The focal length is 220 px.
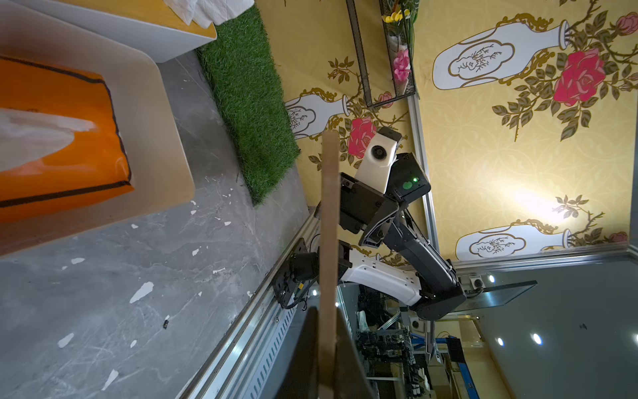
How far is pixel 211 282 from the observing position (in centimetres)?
33.0

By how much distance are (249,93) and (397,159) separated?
35.7 cm

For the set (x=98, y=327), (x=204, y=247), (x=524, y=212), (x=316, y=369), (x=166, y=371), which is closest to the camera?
(x=316, y=369)

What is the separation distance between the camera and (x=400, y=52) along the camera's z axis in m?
0.566

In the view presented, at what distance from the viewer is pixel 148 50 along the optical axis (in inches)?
10.06

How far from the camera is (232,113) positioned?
437mm

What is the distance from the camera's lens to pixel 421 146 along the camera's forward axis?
697 mm

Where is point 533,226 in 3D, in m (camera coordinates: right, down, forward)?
(0.679, 0.099, 0.709)

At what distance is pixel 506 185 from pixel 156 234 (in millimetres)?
891

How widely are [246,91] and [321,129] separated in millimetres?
328

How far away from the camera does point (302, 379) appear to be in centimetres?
6.1

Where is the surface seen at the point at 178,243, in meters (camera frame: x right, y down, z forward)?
(-0.186, 0.062, 0.292)

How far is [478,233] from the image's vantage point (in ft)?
2.456

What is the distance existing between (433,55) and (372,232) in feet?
1.993

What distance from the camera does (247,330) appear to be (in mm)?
380

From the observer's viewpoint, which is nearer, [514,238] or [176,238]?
[176,238]

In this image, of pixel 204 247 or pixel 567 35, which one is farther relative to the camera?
pixel 567 35
